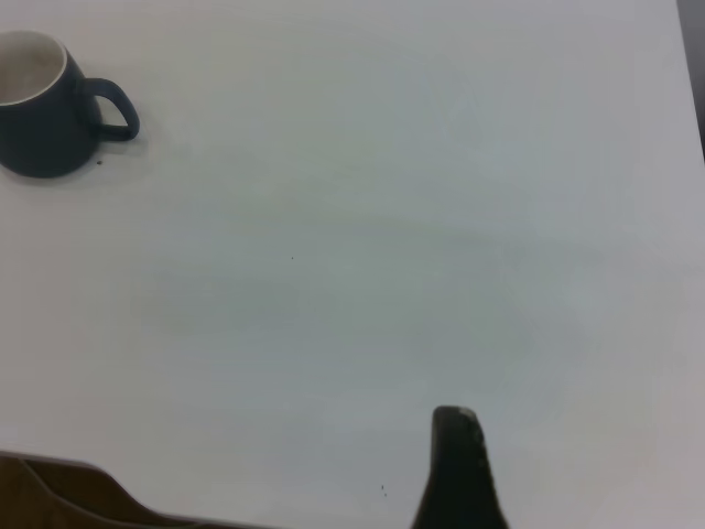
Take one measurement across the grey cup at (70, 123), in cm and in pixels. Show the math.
Actual size ≈ 9.9 cm
Edge pixels: (70, 54), (70, 173)
Size in the image = 173 - 54 = 119 px
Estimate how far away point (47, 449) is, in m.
0.456
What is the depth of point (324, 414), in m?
0.470
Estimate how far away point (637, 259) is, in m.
0.536
